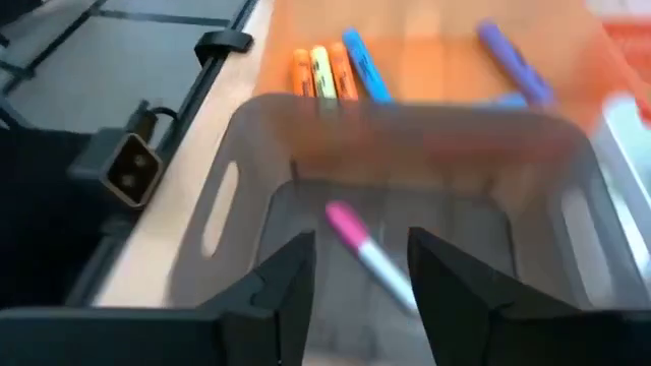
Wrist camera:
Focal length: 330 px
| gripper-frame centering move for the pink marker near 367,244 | 0.016 metres right; 0.059 metres down |
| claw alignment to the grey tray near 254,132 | 0.055 metres left; 0.014 metres up |
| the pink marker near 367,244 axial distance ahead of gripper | 0.096 metres |
